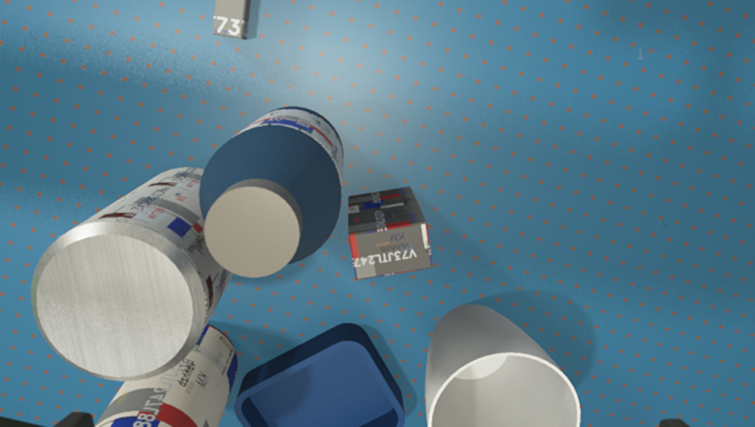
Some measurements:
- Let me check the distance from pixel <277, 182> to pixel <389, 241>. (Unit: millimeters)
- approx. 81 millimetres
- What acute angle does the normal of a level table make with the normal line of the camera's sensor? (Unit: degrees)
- approx. 15 deg
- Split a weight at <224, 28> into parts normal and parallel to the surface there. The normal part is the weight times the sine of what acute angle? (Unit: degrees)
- approx. 90 deg
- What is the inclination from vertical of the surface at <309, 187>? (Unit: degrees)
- approx. 25 deg
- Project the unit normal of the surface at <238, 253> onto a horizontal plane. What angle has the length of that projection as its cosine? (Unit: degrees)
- approx. 90 deg
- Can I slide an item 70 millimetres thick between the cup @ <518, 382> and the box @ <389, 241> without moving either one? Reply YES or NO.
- NO
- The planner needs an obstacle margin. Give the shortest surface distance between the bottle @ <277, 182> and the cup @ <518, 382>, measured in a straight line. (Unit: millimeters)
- approx. 90 millimetres
